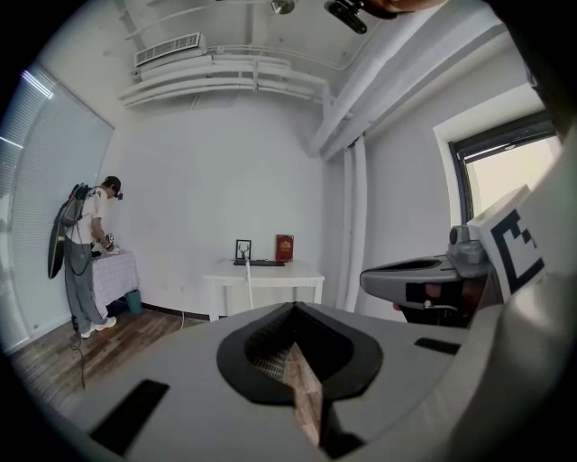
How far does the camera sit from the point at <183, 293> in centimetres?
121.6
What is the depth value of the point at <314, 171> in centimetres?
150.0
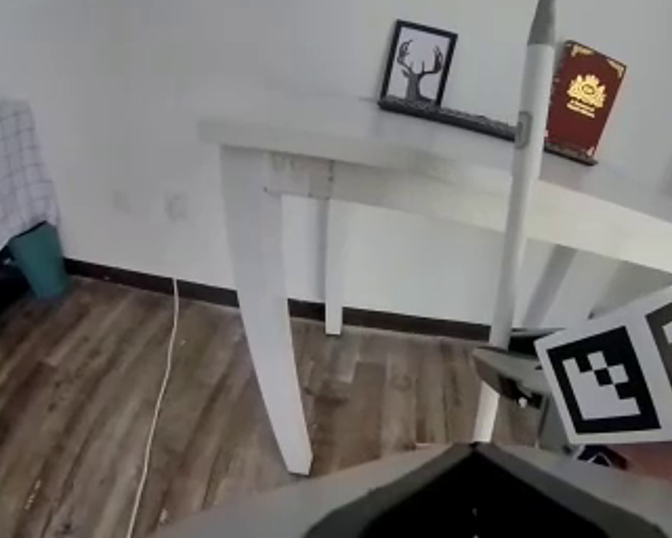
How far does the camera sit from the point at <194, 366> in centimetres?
100.8
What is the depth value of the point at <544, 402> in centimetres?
15.0
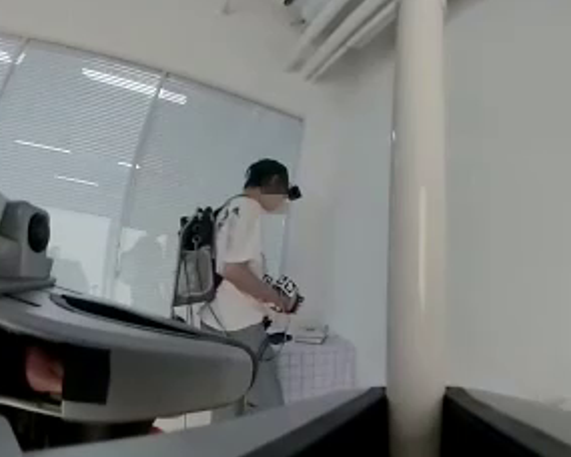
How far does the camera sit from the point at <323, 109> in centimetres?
254.1
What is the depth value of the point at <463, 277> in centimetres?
102.8
